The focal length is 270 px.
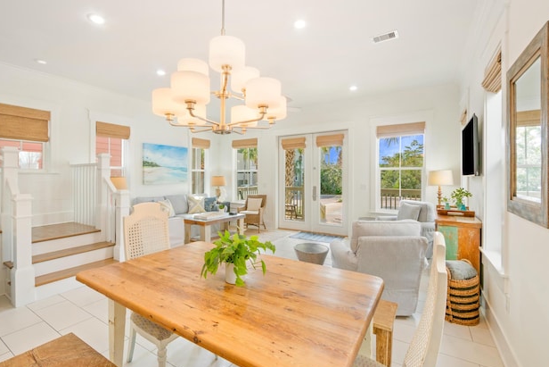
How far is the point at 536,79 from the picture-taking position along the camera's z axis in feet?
4.77

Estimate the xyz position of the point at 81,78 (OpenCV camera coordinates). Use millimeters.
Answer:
(-3152, -1718, 4371)

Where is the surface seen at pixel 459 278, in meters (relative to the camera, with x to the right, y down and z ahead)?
(1.70, 0.87, 2.43)

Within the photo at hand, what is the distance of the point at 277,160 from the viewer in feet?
21.9

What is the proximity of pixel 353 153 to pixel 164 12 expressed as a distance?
4163 mm

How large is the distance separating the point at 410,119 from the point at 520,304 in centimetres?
402

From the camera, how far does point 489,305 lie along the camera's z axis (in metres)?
2.40

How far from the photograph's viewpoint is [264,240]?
5.67 meters

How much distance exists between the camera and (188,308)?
119cm

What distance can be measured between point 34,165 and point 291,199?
4.90 metres

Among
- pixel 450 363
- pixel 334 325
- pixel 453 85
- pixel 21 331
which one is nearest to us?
pixel 334 325

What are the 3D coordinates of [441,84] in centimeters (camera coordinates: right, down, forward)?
(297, -176, 471)

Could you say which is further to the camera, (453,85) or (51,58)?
(453,85)

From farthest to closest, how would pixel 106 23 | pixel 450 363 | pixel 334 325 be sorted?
1. pixel 106 23
2. pixel 450 363
3. pixel 334 325

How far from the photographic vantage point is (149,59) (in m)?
3.70

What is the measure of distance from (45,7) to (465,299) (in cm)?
483

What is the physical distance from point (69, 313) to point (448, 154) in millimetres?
5772

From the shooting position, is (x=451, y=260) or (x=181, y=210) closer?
(x=451, y=260)

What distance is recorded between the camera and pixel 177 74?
1.76 metres

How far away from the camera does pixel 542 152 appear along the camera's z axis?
4.45 feet

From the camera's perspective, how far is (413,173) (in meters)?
5.12

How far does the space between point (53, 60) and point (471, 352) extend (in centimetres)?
575

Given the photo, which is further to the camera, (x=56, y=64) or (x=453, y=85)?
(x=453, y=85)
